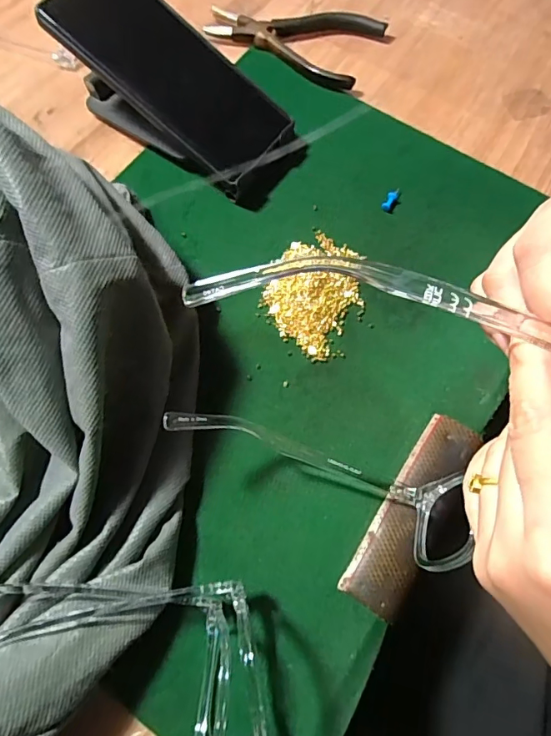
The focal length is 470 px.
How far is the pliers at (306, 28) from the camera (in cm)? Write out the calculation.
Opposite edges: (202, 28), (355, 79)
True size across the view ≈ 13.8 cm
Apparent size = sqrt((355 - 202)^2 + (79 - 28)^2) = 161 px
Depth = focal length * true size / apparent size = 470 * 13.8 / 161 = 40.3 cm
